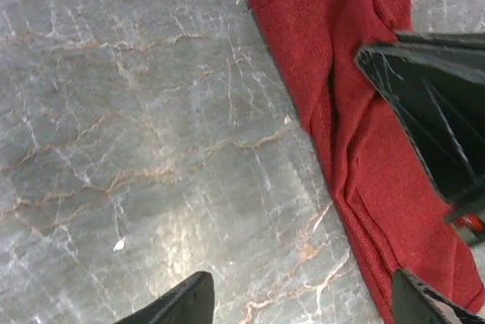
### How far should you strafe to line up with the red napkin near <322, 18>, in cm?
Around 1.0 cm right.

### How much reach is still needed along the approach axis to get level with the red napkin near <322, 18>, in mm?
Estimated 133 mm.

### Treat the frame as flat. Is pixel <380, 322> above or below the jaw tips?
Pixel <380, 322> appears below the jaw tips in the frame.

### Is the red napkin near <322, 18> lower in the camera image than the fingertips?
No.

